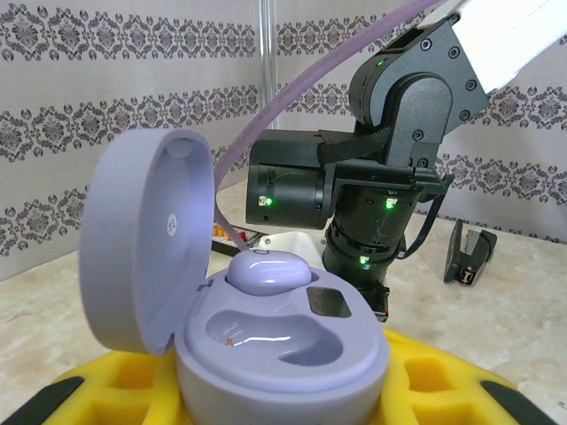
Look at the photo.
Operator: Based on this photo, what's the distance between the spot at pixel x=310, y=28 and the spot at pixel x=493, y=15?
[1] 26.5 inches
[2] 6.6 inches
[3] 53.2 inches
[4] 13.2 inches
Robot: [1]
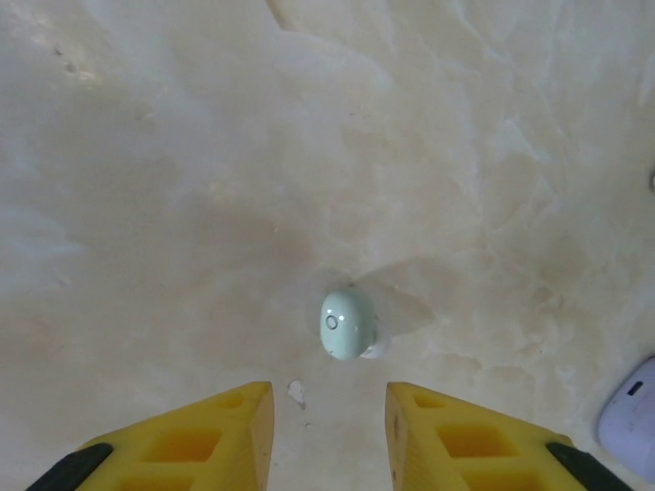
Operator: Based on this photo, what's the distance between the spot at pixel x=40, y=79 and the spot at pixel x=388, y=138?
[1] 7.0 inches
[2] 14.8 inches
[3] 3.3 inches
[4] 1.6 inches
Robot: [3]
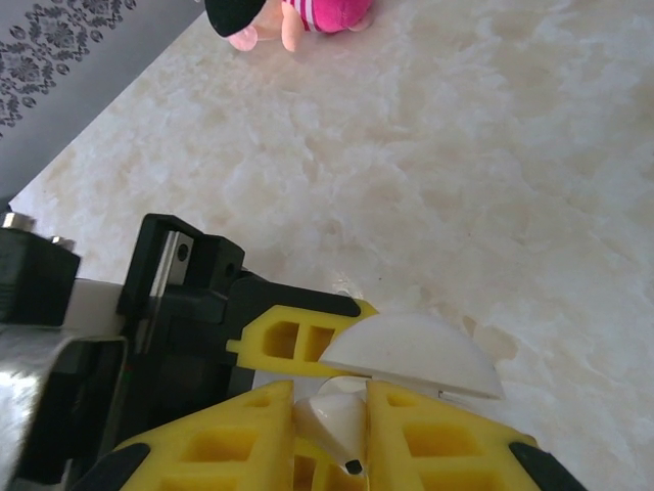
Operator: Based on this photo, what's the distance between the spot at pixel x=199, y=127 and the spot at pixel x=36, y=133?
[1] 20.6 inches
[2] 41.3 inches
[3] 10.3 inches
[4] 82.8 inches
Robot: [3]
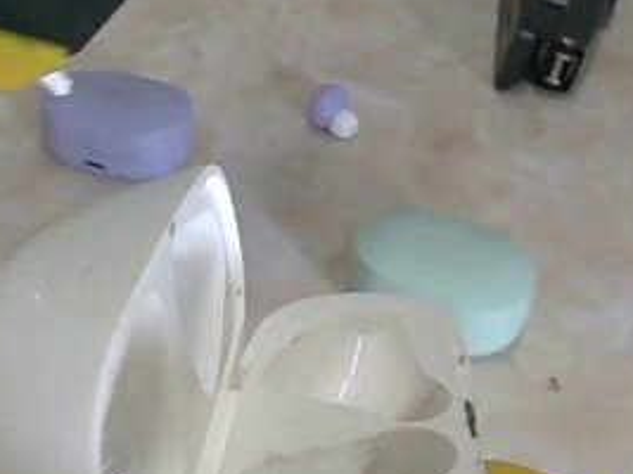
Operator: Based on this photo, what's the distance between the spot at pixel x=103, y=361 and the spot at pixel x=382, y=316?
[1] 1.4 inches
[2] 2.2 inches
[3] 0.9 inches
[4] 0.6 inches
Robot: [1]
